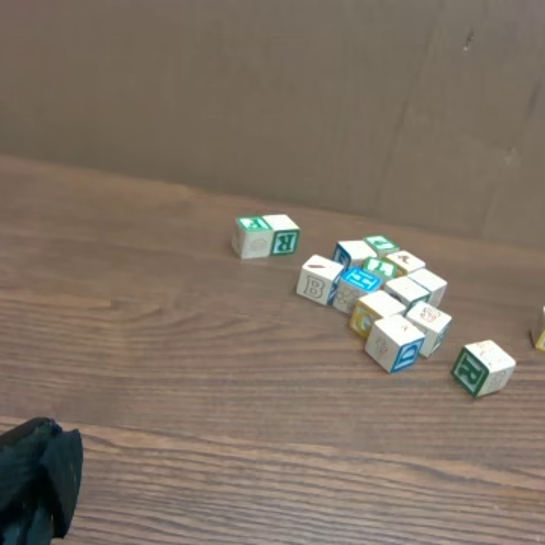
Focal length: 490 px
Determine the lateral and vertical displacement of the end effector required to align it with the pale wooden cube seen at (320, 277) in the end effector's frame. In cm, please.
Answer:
1.2 cm right, then 11.7 cm down.
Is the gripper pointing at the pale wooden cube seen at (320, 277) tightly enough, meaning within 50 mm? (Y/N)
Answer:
N.
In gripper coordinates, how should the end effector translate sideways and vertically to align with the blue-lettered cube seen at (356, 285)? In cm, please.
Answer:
4.3 cm right, then 12.0 cm down.
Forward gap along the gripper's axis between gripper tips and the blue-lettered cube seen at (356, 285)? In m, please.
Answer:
0.299 m.
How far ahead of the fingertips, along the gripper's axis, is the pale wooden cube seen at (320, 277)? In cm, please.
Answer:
30.7 cm.
